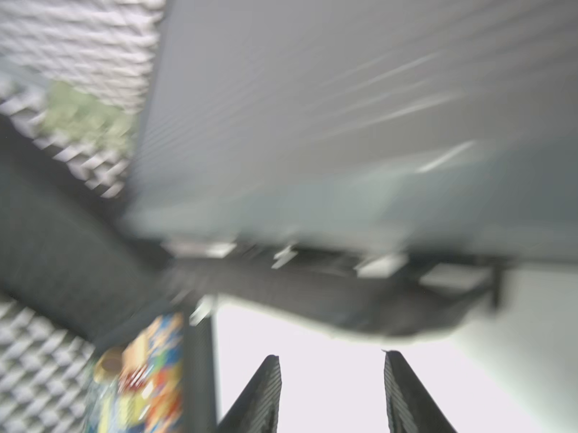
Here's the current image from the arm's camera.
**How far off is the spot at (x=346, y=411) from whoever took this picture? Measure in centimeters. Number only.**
14.5

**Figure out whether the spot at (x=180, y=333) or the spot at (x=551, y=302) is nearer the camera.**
spot at (x=551, y=302)

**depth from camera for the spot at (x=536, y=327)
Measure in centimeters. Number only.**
10.1

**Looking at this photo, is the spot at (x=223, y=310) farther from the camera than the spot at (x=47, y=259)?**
no

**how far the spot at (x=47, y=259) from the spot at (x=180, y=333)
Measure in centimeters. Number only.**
16.2

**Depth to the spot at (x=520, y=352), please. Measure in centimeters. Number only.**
10.2

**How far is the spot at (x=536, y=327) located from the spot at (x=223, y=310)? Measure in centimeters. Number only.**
22.1

